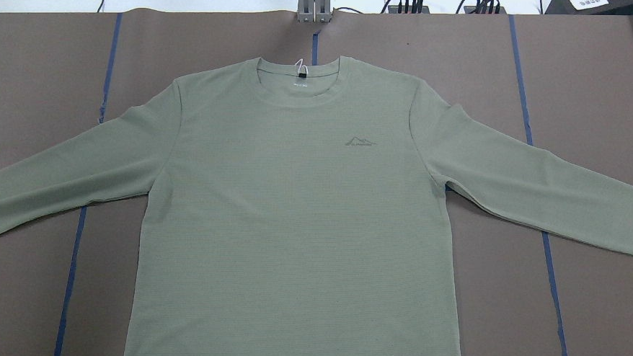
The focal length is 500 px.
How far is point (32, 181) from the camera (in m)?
0.896
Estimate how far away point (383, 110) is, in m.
0.956
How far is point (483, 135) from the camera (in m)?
0.941
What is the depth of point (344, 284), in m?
0.830
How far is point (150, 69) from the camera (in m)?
0.984
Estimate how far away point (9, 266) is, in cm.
84.3
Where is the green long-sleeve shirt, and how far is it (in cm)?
(293, 269), 84.6 cm
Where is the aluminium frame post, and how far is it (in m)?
(313, 6), 0.986 m
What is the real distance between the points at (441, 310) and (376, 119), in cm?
37.8
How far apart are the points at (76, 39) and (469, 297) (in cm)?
91.5
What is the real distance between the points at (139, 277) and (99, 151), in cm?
26.6
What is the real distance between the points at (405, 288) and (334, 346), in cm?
15.2
